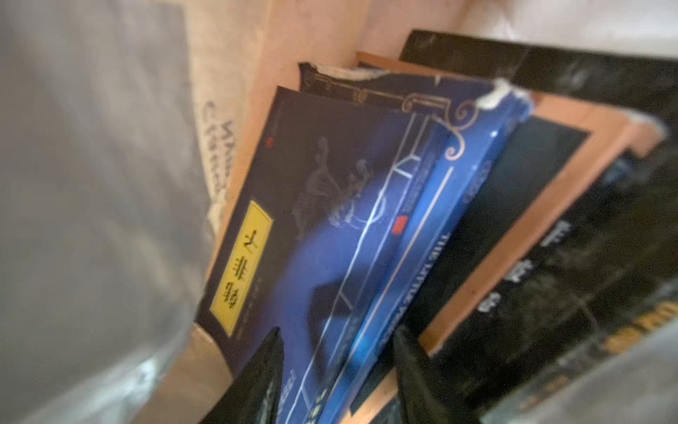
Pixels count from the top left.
how far to the dark blue book at 322,205 from the fingertips
Report lengths in mm.
Answer:
55 millimetres
How far do the fingertips need to slide left or right to match up with the brown-and-black book at 543,190 in mm?
Answer:
59 millimetres right
From fingertips to the black cover at 605,84, what's the distance in mm?
Answer:
120 millimetres
